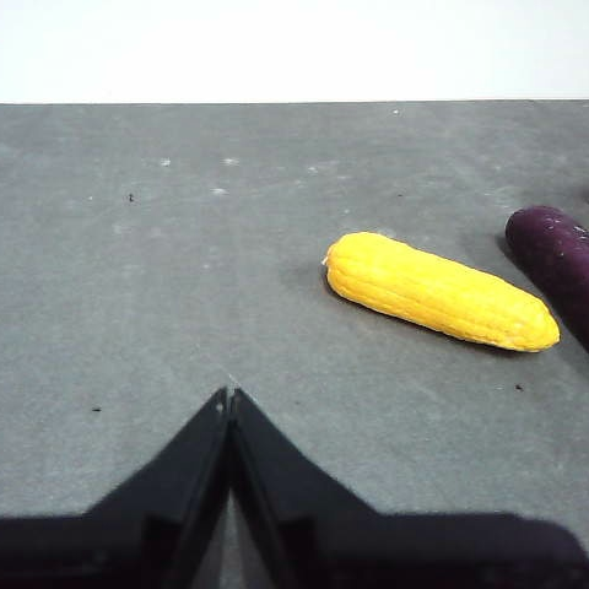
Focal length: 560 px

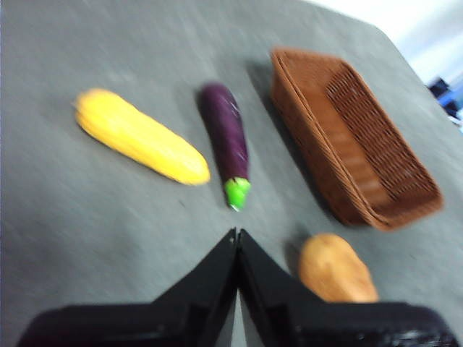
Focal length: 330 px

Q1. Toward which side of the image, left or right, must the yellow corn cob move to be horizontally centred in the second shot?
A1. Right

